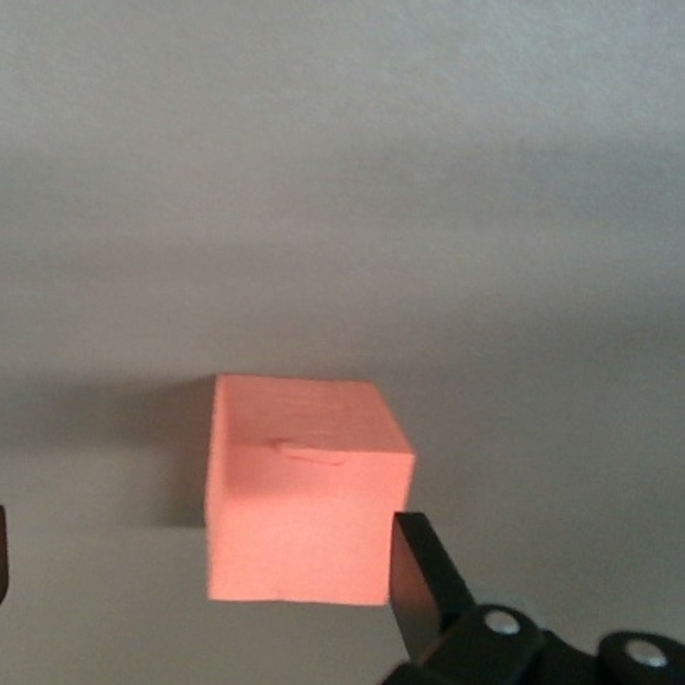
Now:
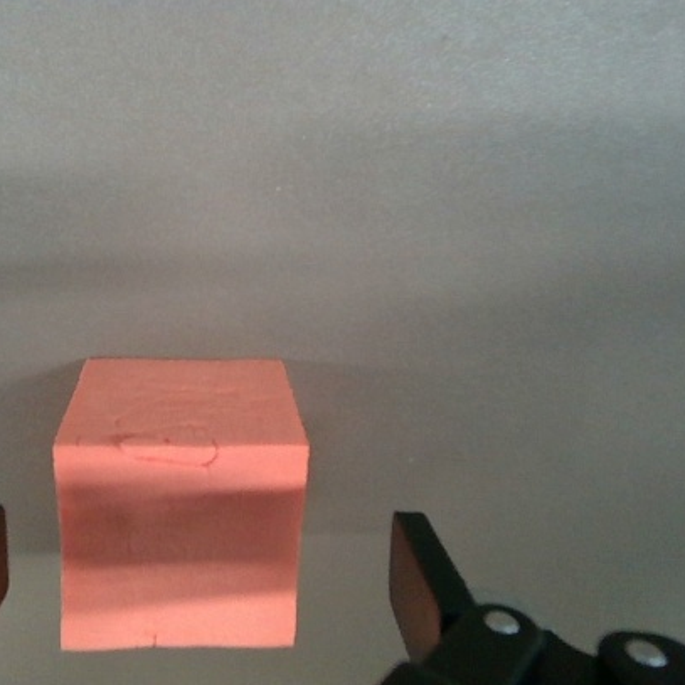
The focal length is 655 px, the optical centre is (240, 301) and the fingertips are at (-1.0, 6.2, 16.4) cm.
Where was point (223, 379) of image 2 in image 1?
[332, 397]
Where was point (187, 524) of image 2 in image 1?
[317, 509]
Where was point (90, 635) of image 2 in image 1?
[233, 589]
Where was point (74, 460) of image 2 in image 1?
[240, 456]
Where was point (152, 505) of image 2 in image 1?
[294, 493]
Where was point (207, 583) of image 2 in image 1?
[326, 554]
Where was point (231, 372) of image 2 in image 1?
[336, 391]
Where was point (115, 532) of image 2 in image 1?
[263, 512]
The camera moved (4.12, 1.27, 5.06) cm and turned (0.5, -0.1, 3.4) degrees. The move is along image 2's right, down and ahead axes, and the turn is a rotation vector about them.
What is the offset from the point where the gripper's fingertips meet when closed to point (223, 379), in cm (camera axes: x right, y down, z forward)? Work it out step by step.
Match in image 1: (332, 397)
Lens distortion: small
Without the rotation = (332, 397) rotated by (-0.5, 0.1, -3.4) degrees = (339, 397)
Disparity in x = 339 - 223 = 116 px
Pixels from centre = 339 - 240 = 99 px
Depth = (focal length * move right - pixels from centre * move ahead) / disparity = (655 * 4.12 - 99 * 5.06) / 116 = (2698.6 - 500.94) / 116 = 2197.66 / 116 = 18.9 cm
Right of the camera = (x - centre x) * depth / focal length = (223 - 240) * 18.9 / 655 = -0.5 cm
Down from the camera = (y - centre y) * depth / focal length = (379 - 301) * 18.9 / 655 = 2.3 cm
From the fingertips = (right, down, depth) - fingertips = (-0.5, 2.3, 18.9) - (-1.0, 6.2, 16.4) = (0.5, -3.9, 2.5) cm
Is that point where the fingertips would close? no
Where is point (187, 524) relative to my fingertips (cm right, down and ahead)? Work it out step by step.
Match in image 1: (317, 509)
Lens distortion: small
Without the rotation = (317, 509) rotated by (-0.5, 0.1, -3.4) degrees = (331, 510)
Disparity in x = 331 - 187 = 144 px
Pixels from centre = 331 - 240 = 91 px
Depth = (focal length * move right - pixels from centre * move ahead) / disparity = (655 * 4.12 - 91 * 5.06) / 144 = (2698.6 - 460.46) / 144 = 2238.14 / 144 = 15.5 cm
Right of the camera = (x - centre x) * depth / focal length = (187 - 240) * 15.5 / 655 = -1.3 cm
Down from the camera = (y - centre y) * depth / focal length = (524 - 301) * 15.5 / 655 = 5.3 cm
From the fingertips = (right, down, depth) - fingertips = (-1.3, 5.3, 15.5) - (-1.0, 6.2, 16.4) = (-0.3, -0.9, -0.9) cm
Is that point where the fingertips would close? yes
